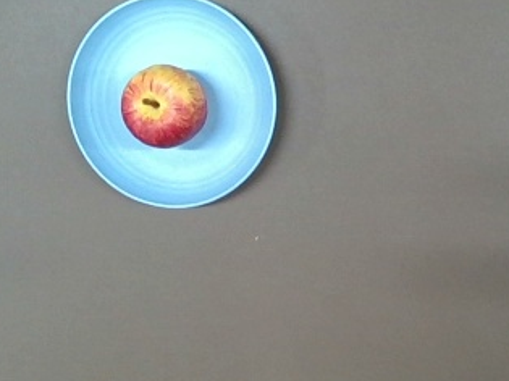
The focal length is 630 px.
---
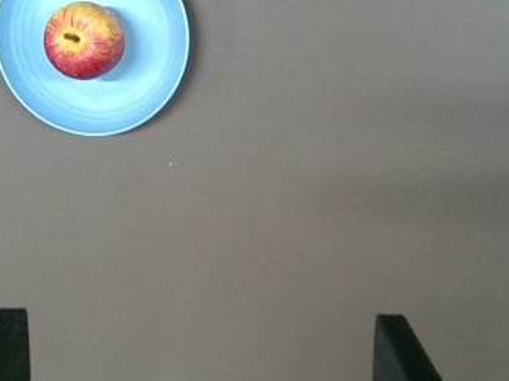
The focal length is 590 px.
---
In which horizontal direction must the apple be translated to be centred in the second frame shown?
Right

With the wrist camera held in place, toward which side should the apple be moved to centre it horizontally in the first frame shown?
Right

